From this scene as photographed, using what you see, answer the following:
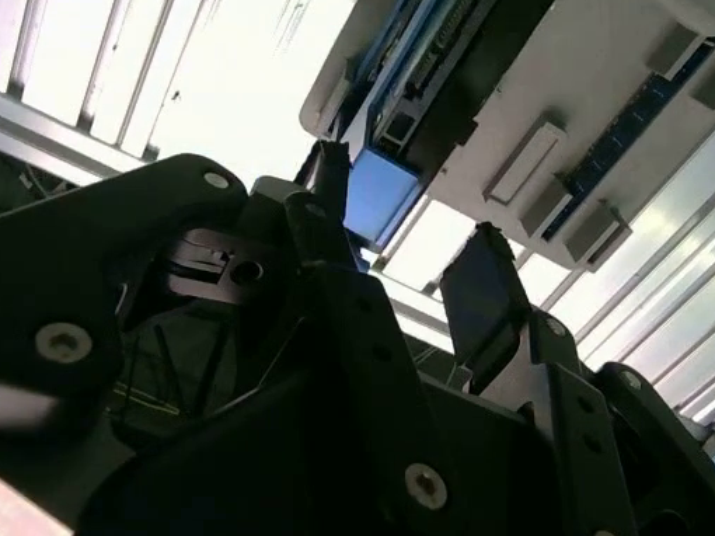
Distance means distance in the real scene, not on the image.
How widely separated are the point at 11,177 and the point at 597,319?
1.25 metres

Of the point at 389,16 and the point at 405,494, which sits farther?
the point at 389,16

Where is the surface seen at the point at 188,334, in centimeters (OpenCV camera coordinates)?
(-41.9, 16.4, 139.7)

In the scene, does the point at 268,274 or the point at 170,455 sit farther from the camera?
the point at 268,274

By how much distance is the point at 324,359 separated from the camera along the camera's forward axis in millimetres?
82

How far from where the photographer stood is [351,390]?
0.07 metres

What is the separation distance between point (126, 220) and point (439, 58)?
0.328 ft

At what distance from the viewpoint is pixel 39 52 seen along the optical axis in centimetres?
29.8

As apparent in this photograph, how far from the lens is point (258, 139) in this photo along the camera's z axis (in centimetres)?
32.5

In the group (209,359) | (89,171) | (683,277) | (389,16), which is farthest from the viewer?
(209,359)

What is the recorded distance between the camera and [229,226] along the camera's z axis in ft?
0.33

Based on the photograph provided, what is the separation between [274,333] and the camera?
99 millimetres

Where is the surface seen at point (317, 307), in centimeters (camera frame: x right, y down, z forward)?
(-0.6, 0.6, 8.7)

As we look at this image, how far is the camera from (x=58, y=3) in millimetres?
284

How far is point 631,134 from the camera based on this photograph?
0.29 metres

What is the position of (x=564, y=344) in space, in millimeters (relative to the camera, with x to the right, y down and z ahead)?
(43, 16, 115)

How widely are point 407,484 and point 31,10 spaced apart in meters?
0.33

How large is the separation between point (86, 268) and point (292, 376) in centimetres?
3.2

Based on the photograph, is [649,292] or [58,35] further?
[649,292]

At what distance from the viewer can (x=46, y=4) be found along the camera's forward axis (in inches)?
11.20

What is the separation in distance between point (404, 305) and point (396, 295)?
0.01m

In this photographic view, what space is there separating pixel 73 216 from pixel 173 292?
0.082 feet

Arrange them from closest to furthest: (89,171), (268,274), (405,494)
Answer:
(405,494) < (268,274) < (89,171)
